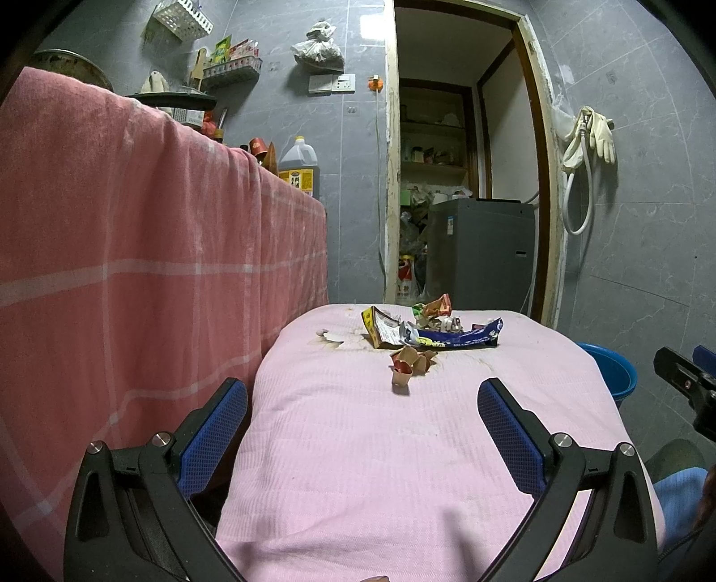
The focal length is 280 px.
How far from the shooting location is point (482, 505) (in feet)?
0.406

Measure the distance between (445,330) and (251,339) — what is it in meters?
0.269

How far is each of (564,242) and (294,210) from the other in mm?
1055

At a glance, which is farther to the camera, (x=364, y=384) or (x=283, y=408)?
(x=364, y=384)

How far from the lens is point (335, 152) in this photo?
84.8cm

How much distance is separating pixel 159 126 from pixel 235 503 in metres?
0.258

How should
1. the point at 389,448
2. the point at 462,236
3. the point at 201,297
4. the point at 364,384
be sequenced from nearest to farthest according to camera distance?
the point at 389,448
the point at 201,297
the point at 364,384
the point at 462,236

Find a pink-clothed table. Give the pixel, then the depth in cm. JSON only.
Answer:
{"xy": [381, 448], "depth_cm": 18.5}

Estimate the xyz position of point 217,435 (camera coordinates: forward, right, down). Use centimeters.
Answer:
(8.0, -5.1, 4.8)

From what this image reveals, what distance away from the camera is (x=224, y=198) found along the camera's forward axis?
22.9 centimetres

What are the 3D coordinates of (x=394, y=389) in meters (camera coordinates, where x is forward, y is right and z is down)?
(0.259, 0.034, 0.086)

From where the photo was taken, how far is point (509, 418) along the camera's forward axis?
0.080m

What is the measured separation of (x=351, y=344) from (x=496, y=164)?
1.993 meters

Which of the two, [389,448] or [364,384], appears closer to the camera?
[389,448]

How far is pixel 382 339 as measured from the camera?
328 mm

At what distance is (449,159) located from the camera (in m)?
1.994

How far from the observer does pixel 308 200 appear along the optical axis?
0.587 m

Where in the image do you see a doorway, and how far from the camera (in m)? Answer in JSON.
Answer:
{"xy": [465, 179], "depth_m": 2.026}

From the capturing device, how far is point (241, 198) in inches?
10.26
